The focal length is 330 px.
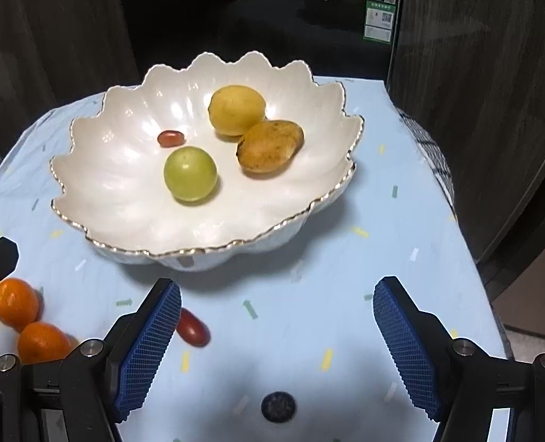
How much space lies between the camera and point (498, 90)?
0.383 meters

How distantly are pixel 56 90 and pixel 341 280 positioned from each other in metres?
0.684

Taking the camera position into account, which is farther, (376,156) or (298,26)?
(298,26)

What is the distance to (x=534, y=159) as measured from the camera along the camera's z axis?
42.5 centimetres

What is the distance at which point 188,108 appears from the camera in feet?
1.177

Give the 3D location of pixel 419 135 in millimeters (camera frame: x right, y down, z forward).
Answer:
(173, -98, 348)

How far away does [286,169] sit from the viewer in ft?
1.012

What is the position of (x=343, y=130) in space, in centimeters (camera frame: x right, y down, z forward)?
(6.3, -7.9, 27.5)

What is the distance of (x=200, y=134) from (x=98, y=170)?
0.121 metres

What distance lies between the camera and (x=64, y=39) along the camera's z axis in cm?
51.0

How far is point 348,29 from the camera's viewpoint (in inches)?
17.09

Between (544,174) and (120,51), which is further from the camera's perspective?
(120,51)

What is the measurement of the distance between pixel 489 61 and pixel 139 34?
0.698m

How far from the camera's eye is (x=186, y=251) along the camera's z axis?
0.180 m

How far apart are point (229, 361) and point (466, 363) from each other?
0.562 ft

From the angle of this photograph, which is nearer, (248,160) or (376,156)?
(248,160)

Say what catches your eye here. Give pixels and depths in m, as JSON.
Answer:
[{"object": "dark berry", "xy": [278, 407], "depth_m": 0.177}]

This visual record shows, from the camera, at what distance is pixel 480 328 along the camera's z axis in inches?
7.79
